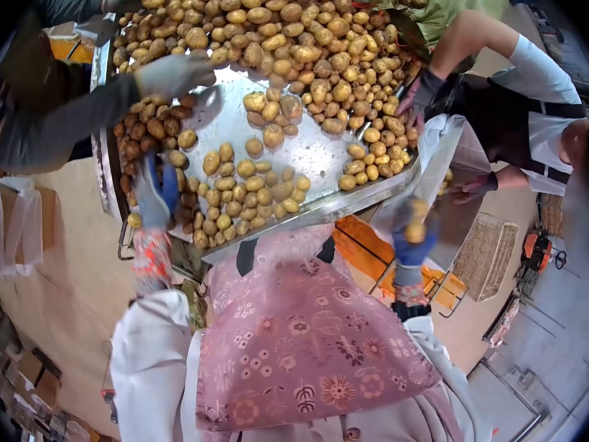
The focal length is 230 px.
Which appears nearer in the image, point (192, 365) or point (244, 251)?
point (192, 365)

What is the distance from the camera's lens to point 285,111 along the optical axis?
1.495 feet

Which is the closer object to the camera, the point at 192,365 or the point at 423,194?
the point at 192,365

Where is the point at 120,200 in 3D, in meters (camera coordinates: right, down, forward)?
(-0.408, -0.054, 0.416)

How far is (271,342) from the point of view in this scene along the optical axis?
0.604 ft

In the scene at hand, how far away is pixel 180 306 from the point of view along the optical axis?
12.53 inches

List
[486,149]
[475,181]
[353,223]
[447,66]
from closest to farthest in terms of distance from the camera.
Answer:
[447,66]
[486,149]
[475,181]
[353,223]

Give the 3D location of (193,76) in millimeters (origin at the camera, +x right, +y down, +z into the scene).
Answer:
(-177, -257, 310)

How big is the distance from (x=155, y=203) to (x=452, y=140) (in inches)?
28.97

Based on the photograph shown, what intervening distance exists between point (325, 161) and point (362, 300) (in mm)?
398

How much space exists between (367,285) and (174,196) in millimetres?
1035

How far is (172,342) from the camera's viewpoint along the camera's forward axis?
0.233m

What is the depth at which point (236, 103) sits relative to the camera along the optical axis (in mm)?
458

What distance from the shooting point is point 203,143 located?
472 millimetres

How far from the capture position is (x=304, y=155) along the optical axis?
542mm

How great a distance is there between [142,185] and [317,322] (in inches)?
14.80

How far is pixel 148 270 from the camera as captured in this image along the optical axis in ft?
1.028

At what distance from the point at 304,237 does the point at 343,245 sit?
0.911m

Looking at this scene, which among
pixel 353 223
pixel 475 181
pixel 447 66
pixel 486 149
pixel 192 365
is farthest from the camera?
pixel 353 223

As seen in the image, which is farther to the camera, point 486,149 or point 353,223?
point 353,223

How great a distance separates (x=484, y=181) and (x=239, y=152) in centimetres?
74.2

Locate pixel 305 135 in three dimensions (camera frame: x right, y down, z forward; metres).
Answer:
(0.026, -0.209, 0.523)

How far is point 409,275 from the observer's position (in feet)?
1.391
